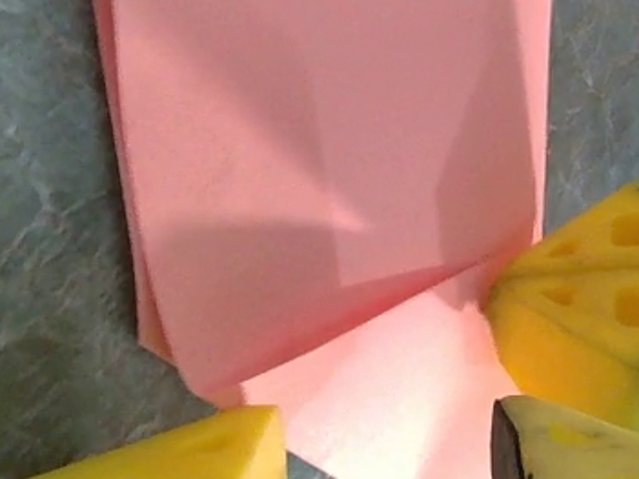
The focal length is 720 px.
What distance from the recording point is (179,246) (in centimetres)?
9.3

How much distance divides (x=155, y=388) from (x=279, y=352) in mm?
20

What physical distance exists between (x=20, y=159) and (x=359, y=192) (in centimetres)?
5.3

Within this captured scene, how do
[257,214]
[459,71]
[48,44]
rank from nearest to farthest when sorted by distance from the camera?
[48,44] < [257,214] < [459,71]

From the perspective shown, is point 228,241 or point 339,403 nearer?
point 228,241

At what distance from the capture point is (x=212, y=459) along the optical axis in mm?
79

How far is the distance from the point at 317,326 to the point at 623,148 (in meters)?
0.137

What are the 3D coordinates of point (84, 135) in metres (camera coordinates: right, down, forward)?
(-0.026, -0.012, 0.083)

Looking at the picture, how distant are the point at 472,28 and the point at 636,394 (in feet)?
0.234

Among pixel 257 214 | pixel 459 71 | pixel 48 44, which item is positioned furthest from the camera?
pixel 459 71

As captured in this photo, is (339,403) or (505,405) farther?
(339,403)

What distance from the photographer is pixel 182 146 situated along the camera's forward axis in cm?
9.0

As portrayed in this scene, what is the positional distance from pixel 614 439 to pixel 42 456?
0.207ft

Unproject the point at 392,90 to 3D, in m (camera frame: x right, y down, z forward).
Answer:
(0.012, -0.025, 0.118)

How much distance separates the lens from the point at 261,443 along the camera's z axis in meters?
0.085

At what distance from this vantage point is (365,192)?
0.116 m

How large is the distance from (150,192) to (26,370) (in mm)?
24

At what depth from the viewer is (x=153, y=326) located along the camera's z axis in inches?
3.64

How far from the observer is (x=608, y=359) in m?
0.109

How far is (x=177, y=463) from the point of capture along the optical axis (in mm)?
79

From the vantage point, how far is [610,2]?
0.189 m

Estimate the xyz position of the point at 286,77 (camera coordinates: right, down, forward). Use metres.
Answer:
(-0.005, -0.023, 0.100)

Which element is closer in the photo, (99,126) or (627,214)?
(99,126)
